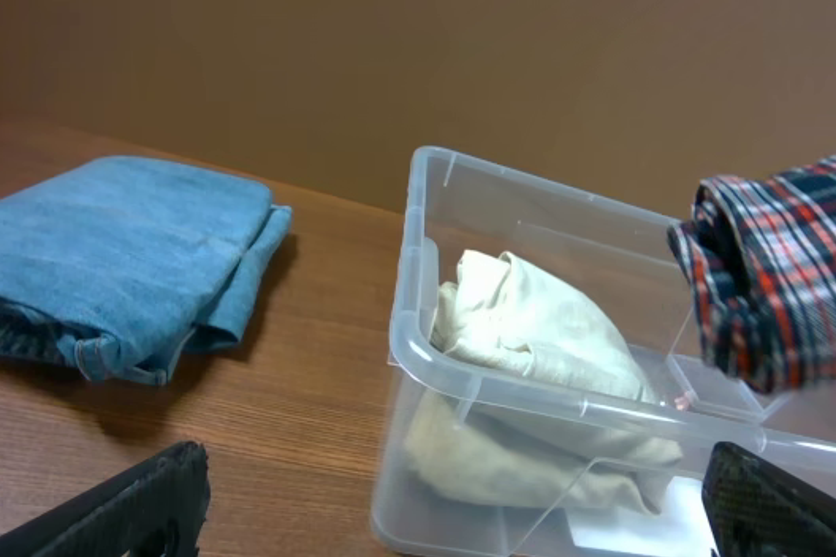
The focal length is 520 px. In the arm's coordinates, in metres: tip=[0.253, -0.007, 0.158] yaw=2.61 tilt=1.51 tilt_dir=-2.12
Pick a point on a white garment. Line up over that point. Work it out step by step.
White garment: pixel (520, 325)
Spot straight below the gripper: below the image
Offset right in the image ~ 0.071 m
Offset up in the image ~ 0.215 m
Image right, in the arm's axes = (cos(yaw), sin(yaw)) = (cos(2.61), sin(2.61)) = (-0.862, 0.507)
Image up, in the arm's axes = (-sin(yaw), cos(yaw)) = (-0.507, -0.862)
Move = offset right * image right + offset up * image up = 0.071 * (-0.862, 0.507) + 0.215 * (-0.507, -0.862) = (-0.170, -0.149) m
New position = tip + move = (0.253, -0.007) + (-0.170, -0.149) = (0.083, -0.156) m
Distance to move = sqrt((-0.170)**2 + (-0.149)**2) = 0.226 m
Lined up to begin with (within 0.02 m)? 0.226 >= 0.02, so no
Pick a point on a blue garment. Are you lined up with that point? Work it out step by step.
Blue garment: pixel (108, 261)
Spot straight below the gripper: below the image
Offset right in the image ~ -0.184 m
Offset up in the image ~ 0.206 m
Image right, in the arm's axes = (cos(yaw), sin(yaw)) = (cos(2.61), sin(2.61)) = (-0.862, 0.507)
Image up, in the arm's axes = (-sin(yaw), cos(yaw)) = (-0.507, -0.862)
Move = offset right * image right + offset up * image up = -0.184 * (-0.862, 0.507) + 0.206 * (-0.507, -0.862) = (0.054, -0.271) m
New position = tip + move = (0.253, -0.007) + (0.054, -0.271) = (0.307, -0.278) m
Distance to move = sqrt(0.054**2 + (-0.271)**2) = 0.276 m
Lined up (within 0.02 m)? 0.276 >= 0.02, so no
